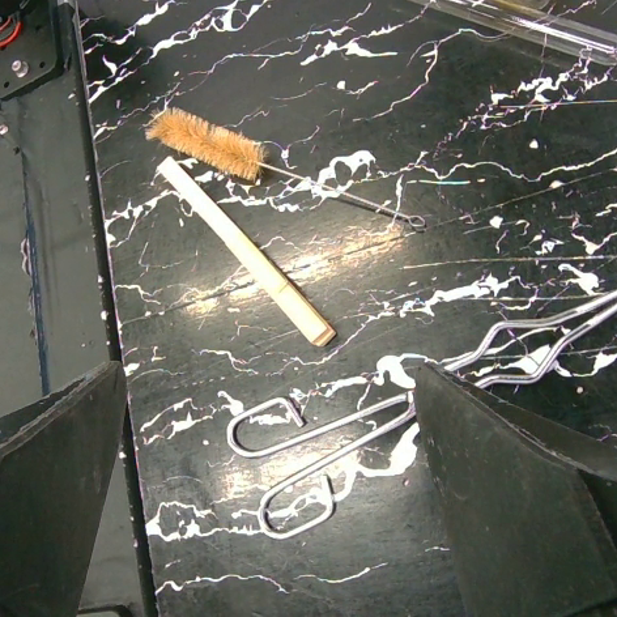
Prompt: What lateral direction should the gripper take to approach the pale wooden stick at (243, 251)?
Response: Left.

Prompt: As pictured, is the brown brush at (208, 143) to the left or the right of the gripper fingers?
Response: Left.

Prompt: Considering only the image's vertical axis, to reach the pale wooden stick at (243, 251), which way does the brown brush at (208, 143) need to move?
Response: Down.

